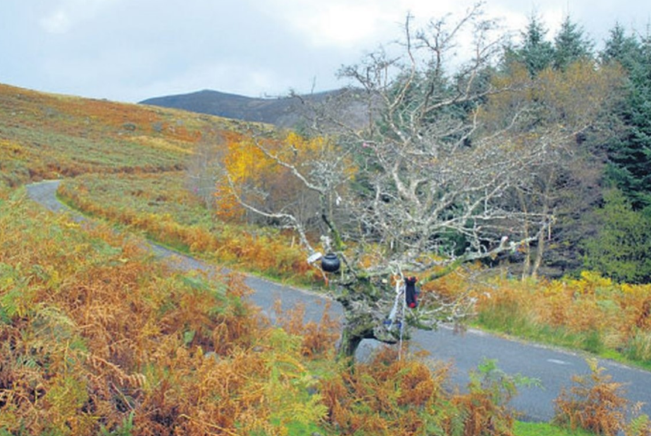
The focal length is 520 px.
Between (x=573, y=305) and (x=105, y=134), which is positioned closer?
(x=573, y=305)

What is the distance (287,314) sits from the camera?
765 cm

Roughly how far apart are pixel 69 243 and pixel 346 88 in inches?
157

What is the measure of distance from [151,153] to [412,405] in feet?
174

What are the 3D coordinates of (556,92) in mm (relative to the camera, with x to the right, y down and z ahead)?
(9313, -5049, 21096)

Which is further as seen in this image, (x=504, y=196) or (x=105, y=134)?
(x=105, y=134)

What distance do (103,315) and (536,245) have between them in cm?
2345

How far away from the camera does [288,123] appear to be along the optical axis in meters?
23.8

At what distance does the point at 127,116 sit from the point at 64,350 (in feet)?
254

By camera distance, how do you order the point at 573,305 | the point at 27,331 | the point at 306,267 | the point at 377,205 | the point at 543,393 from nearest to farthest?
1. the point at 27,331
2. the point at 377,205
3. the point at 543,393
4. the point at 573,305
5. the point at 306,267

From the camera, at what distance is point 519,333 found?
9419 mm

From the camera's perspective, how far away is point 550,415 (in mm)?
5918

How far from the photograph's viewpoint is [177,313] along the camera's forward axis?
5452 mm

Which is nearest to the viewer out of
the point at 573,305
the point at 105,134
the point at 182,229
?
the point at 573,305

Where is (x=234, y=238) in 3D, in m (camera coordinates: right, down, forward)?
(-2.54, 0.57, 14.41)

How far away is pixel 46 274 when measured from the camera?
4814mm

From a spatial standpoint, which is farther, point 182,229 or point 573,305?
point 182,229

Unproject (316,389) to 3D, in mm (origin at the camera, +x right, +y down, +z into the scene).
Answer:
(-85, 1644, 4999)

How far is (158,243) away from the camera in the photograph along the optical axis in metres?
16.0

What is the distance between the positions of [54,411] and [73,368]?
509mm

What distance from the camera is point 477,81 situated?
12766 mm

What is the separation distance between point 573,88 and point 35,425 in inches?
885

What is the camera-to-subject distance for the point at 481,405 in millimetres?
4771
